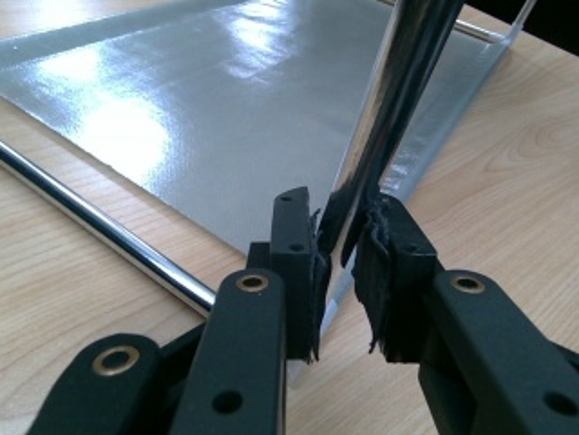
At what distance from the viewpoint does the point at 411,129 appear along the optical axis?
0.283 meters

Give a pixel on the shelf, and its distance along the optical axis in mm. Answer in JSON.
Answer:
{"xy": [236, 133], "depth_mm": 241}

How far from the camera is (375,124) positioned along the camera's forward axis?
78 mm

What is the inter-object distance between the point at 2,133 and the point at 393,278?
0.220 metres

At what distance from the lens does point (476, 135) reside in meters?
0.292

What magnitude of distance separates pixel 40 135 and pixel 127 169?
0.053 metres

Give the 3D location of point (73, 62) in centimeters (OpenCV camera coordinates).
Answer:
(-14.6, -10.5, 26.6)

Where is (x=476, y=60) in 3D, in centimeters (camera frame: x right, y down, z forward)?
(19.5, -16.3, 40.4)

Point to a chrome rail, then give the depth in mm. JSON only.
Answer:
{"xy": [66, 194], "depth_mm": 179}

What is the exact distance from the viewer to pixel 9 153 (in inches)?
7.54

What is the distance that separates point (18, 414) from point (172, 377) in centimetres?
8.8

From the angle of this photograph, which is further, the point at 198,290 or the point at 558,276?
the point at 558,276

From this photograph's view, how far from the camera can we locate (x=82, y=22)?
1.000ft

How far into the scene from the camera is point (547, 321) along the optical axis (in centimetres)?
17.8

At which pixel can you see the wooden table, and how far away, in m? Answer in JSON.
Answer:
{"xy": [563, 182], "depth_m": 0.267}

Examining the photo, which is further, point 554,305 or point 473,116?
point 473,116

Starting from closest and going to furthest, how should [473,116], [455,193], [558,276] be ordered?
[558,276], [455,193], [473,116]

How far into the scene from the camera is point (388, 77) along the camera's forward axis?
0.239ft

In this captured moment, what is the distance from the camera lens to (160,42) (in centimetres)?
30.8

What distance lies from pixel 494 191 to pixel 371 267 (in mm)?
193
